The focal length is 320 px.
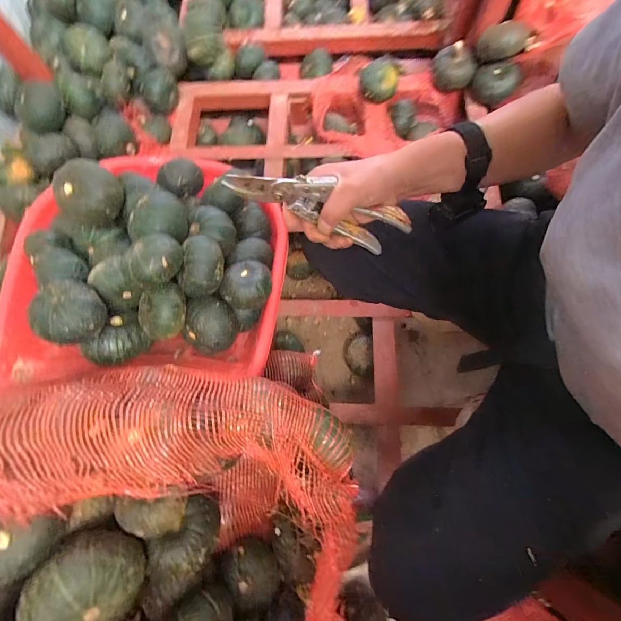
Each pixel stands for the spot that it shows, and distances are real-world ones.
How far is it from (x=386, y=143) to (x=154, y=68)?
670 millimetres

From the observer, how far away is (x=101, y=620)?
329 millimetres

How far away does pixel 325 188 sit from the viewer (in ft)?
1.03

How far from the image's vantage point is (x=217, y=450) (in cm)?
37.5

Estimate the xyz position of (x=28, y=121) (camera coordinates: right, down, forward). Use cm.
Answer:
(-67.9, -45.5, 76.4)

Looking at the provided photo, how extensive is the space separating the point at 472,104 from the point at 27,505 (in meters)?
1.17

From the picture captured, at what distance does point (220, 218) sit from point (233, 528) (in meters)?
0.49

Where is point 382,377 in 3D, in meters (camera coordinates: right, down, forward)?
(0.164, 0.151, 0.717)

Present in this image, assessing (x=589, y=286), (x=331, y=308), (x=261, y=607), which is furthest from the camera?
(x=331, y=308)

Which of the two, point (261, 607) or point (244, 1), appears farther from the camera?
point (244, 1)

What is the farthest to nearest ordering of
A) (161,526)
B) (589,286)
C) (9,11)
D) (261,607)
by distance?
(9,11) > (261,607) > (161,526) > (589,286)

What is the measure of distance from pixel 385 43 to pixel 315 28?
229 millimetres

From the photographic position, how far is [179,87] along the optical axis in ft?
2.81

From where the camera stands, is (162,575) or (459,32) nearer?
(162,575)

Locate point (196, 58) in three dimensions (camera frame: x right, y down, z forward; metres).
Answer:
(-0.311, -0.688, 0.865)

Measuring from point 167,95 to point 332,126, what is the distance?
46.0cm

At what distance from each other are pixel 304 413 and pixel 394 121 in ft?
2.87

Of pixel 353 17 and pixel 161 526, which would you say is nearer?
pixel 161 526

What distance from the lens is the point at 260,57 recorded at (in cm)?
99.0

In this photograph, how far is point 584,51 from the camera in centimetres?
24.4

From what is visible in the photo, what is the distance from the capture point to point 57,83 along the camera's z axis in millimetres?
783

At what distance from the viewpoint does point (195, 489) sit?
0.34 meters

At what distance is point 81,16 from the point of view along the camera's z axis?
89.6 cm
